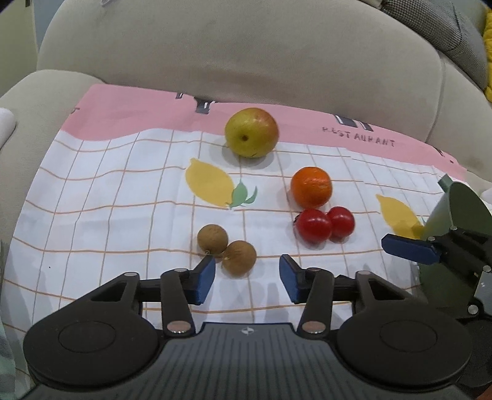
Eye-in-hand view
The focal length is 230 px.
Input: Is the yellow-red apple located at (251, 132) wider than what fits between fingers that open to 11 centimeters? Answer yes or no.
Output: No.
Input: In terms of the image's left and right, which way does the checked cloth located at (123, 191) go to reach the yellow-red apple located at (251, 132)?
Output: right
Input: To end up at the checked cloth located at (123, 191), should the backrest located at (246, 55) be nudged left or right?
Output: left
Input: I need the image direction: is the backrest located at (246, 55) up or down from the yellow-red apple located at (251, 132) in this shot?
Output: up
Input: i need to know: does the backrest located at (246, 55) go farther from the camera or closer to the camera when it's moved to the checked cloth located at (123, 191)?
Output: closer
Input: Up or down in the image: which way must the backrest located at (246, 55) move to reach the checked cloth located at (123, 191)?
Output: down
